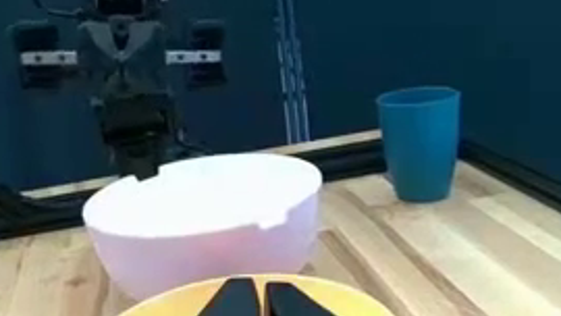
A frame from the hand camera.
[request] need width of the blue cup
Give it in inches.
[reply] ~2.8in
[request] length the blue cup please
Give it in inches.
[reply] ~4.5in
